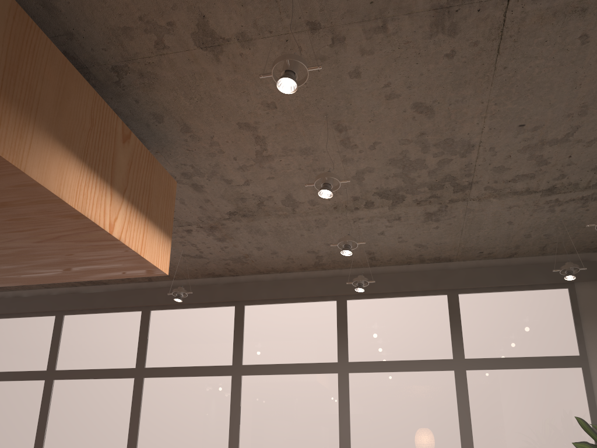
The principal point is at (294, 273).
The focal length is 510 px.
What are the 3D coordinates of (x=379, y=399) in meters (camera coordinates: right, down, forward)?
(0.75, 1.11, 4.55)

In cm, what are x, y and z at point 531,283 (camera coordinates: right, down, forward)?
(209, 8, 454)

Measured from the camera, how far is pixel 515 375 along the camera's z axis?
436cm

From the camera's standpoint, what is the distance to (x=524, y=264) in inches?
183

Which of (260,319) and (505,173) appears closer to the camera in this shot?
(505,173)

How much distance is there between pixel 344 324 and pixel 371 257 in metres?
0.67

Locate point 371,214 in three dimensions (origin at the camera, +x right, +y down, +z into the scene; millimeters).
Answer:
(574, -443, 3867)

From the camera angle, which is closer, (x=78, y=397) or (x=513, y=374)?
(x=513, y=374)

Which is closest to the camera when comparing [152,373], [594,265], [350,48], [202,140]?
[350,48]

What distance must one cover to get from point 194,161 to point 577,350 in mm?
3468

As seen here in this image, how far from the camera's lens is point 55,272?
279 centimetres

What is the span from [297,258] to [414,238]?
109 cm

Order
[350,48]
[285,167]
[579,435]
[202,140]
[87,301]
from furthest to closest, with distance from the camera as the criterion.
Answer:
1. [87,301]
2. [579,435]
3. [285,167]
4. [202,140]
5. [350,48]

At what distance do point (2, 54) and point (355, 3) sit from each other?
1.31 meters

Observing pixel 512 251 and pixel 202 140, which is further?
pixel 512 251

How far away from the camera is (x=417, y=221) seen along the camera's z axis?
3966 millimetres

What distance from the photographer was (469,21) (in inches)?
83.8

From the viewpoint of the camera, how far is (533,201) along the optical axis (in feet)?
11.9

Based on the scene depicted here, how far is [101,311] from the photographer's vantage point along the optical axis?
545cm

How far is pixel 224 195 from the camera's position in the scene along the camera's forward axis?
359 cm

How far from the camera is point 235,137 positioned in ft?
9.60

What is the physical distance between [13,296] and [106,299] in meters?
1.22

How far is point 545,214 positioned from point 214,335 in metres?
3.12
